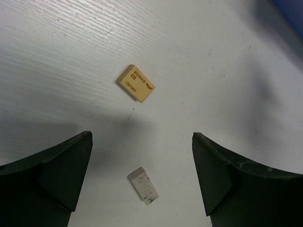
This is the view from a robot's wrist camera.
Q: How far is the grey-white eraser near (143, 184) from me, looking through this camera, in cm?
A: About 23.0 cm.
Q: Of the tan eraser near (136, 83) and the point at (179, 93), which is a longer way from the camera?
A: The point at (179, 93).
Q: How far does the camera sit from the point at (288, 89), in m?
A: About 0.325 m.
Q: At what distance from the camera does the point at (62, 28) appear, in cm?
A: About 14.8 cm.
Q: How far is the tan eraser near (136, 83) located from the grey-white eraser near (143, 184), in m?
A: About 0.128 m.
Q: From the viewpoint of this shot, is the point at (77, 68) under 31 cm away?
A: Yes.
